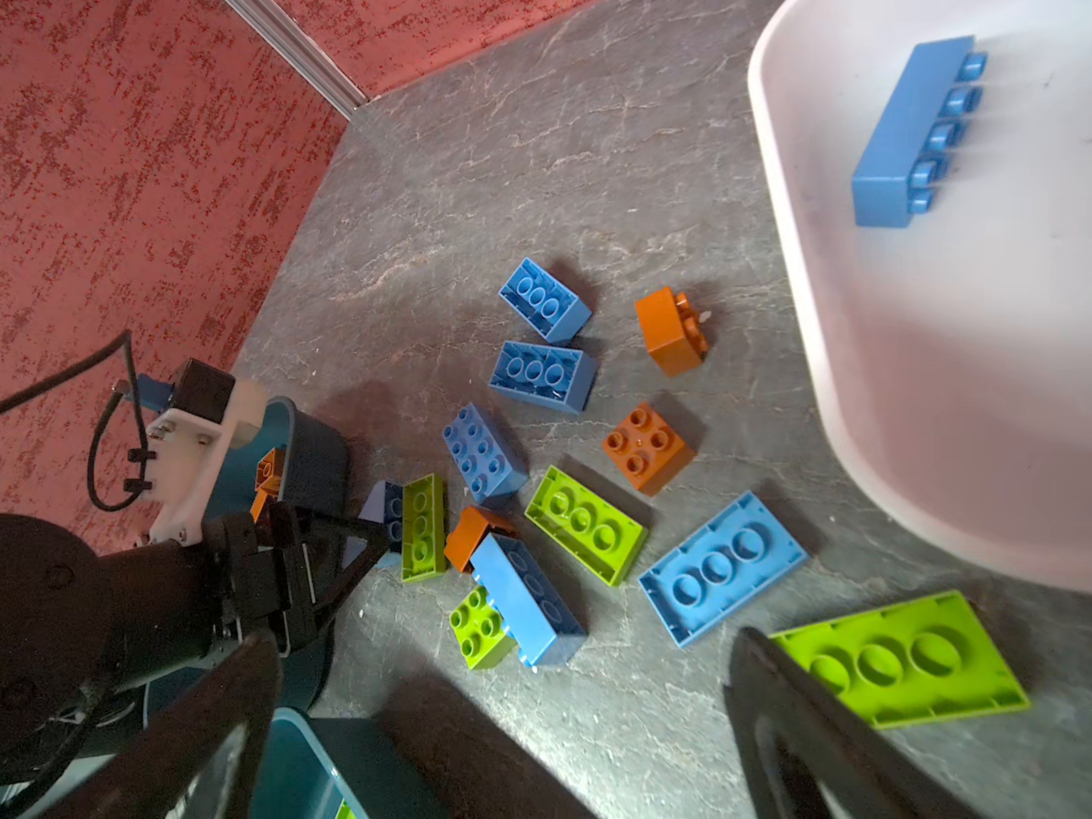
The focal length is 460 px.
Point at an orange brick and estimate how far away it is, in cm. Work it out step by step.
Position in the image: (647, 450)
Endpoints: (623, 473), (669, 428)
Apparent size = sqrt((669 - 623)**2 + (473 - 428)**2) = 64 px
Actual size ~ 3.1 cm
Distance from the camera = focal length * actual size / apparent size = 460 * 3.1 / 64 = 22.3 cm
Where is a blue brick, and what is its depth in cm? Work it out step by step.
Position in the image: (742, 553)
Endpoints: (657, 612), (780, 523)
Apparent size = sqrt((780 - 657)**2 + (612 - 523)**2) = 152 px
Actual size ~ 6.4 cm
Distance from the camera = focal length * actual size / apparent size = 460 * 6.4 / 152 = 19.4 cm
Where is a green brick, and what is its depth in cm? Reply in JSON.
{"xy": [910, 663], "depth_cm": 15.5}
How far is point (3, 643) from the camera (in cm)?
12.0
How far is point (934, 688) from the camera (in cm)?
14.9
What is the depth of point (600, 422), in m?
0.27
